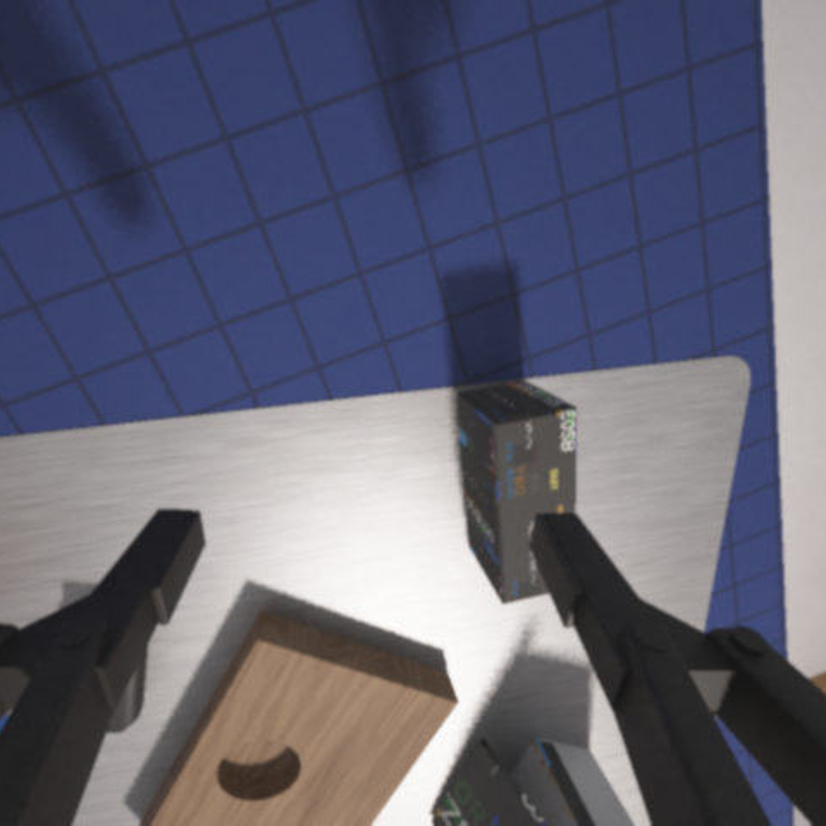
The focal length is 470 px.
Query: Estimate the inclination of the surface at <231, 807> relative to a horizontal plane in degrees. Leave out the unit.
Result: 1
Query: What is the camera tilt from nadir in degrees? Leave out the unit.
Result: 22
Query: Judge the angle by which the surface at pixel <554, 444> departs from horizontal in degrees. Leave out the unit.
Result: 0
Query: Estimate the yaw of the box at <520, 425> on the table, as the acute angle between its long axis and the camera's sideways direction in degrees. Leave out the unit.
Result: 84
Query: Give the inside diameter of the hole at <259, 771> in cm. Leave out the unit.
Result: 3.4
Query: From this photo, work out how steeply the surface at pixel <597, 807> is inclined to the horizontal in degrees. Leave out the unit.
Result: 90
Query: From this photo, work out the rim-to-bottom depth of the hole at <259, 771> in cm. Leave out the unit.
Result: 0.9
